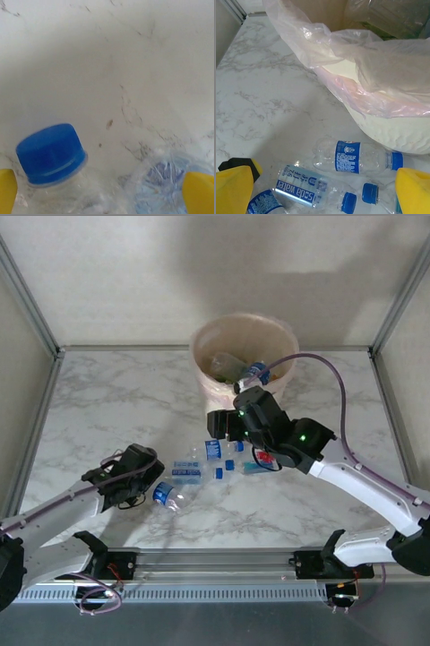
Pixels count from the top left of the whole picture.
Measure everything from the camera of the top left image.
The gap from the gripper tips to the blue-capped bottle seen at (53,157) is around 1.0 inches.
